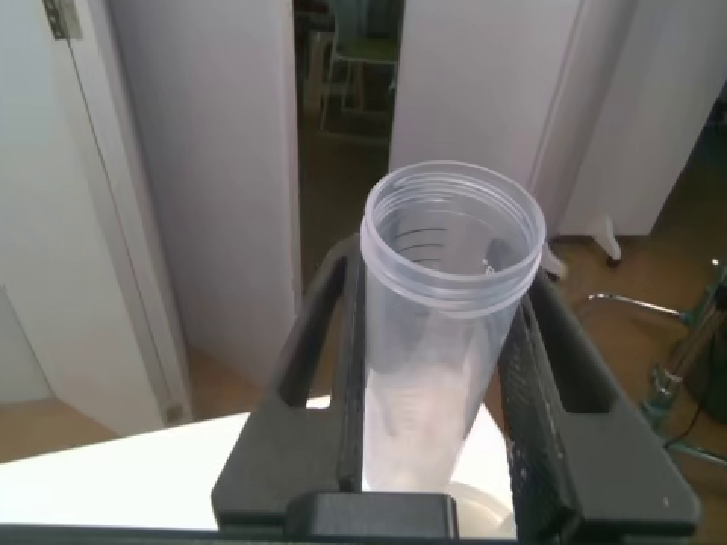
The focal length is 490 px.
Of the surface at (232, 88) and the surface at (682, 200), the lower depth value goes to the surface at (232, 88).
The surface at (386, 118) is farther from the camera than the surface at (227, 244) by one hundred fifty-eight centimetres.
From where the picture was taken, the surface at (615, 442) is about seven centimetres away.
